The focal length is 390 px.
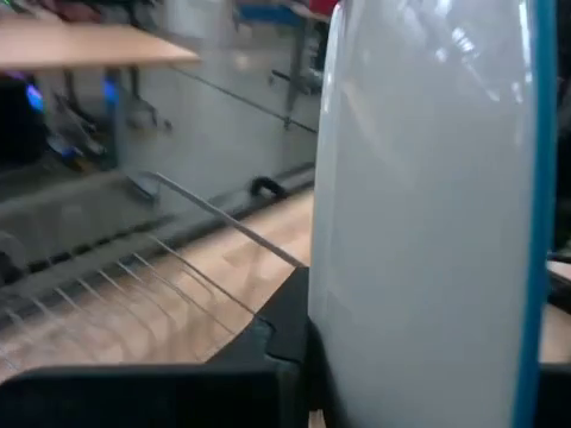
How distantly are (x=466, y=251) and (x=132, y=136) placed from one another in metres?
3.15

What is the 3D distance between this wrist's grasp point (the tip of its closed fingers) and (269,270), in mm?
503

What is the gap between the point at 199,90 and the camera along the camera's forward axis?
13.464ft

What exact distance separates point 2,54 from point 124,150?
0.81 metres

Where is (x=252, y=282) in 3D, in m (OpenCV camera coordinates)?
(-0.049, 0.103, 0.579)

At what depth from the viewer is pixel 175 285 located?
546mm

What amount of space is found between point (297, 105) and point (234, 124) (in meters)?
0.93

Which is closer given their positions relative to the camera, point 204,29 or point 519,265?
point 519,265

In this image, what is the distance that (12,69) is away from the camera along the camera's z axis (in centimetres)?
145.2

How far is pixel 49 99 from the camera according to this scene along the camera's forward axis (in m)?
2.73

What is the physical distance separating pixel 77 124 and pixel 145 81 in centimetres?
164.7

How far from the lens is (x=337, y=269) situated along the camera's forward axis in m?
0.07

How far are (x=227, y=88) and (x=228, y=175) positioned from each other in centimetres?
180.6

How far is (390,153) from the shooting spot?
0.06 metres

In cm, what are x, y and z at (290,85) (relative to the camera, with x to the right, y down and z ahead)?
(5.3, -125.6, 376.3)

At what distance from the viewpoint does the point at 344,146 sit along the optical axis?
0.236 ft

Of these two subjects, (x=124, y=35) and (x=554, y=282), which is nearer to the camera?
(x=554, y=282)

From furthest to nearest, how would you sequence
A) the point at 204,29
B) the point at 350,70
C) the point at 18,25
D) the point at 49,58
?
the point at 204,29
the point at 18,25
the point at 49,58
the point at 350,70

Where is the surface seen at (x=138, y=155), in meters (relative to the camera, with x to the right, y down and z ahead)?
(-1.010, -0.405, 2.670)

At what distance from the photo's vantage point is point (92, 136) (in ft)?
8.42

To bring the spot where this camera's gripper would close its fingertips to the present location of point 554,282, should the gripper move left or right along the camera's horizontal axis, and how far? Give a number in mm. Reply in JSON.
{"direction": "right", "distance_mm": 433}

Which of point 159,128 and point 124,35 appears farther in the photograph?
point 159,128

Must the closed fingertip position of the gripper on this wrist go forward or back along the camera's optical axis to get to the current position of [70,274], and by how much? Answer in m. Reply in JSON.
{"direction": "forward", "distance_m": 0.405}

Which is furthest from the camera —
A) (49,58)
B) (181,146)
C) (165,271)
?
(181,146)

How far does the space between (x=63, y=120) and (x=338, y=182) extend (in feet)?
10.07

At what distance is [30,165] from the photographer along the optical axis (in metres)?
2.29

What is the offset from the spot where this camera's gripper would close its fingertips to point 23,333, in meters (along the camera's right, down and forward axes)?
(-0.314, 0.118, 0.335)
